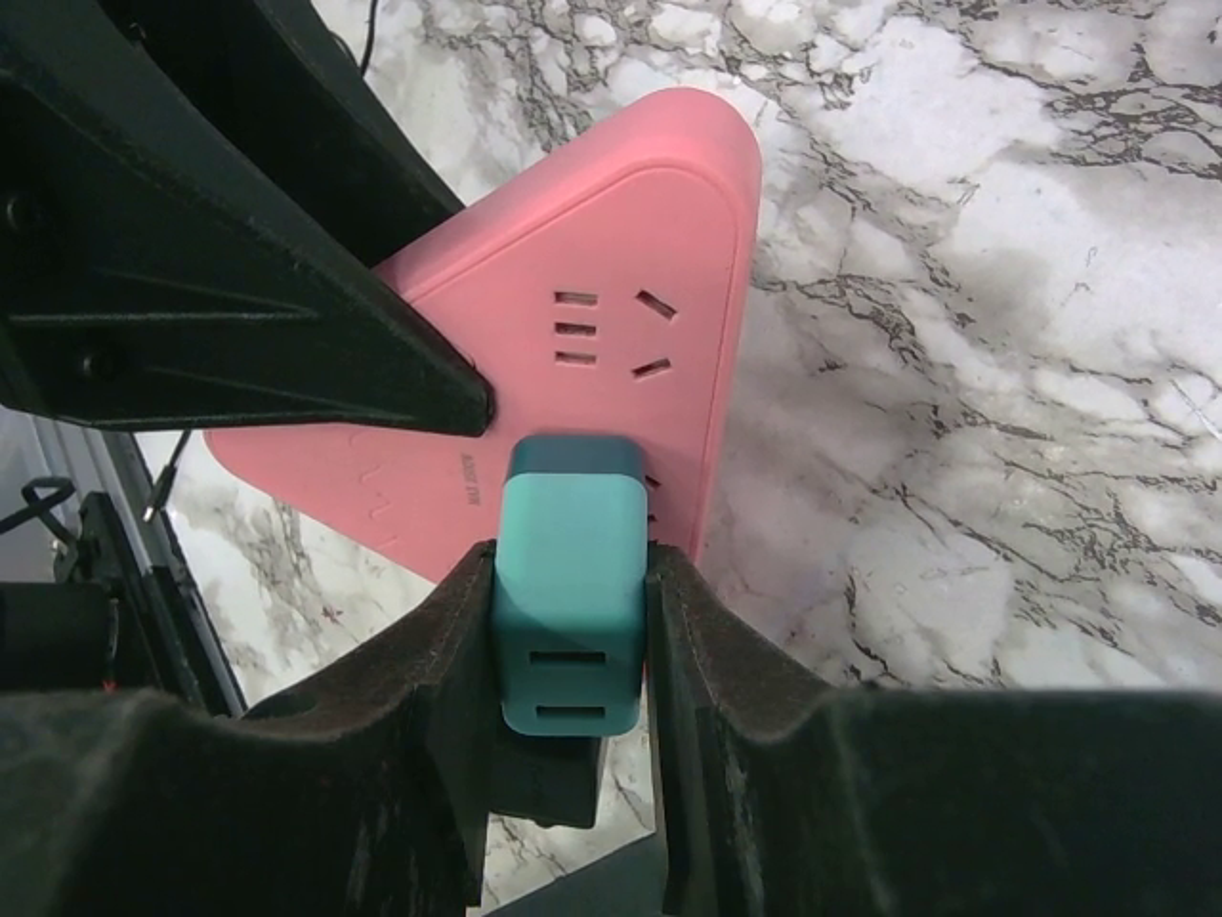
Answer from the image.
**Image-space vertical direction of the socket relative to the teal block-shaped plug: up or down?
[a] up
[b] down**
[a]

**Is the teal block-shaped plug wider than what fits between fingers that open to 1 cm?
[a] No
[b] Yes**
[b]

